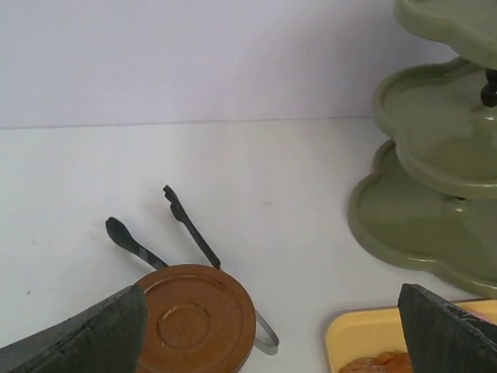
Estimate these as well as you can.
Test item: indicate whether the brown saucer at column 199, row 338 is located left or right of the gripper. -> left
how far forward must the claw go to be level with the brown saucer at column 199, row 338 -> Roughly 70 millimetres ahead of the tips.
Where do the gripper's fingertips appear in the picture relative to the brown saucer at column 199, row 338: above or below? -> In the picture, the gripper's fingertips are above the brown saucer at column 199, row 338.
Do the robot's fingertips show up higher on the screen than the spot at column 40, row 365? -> Yes.
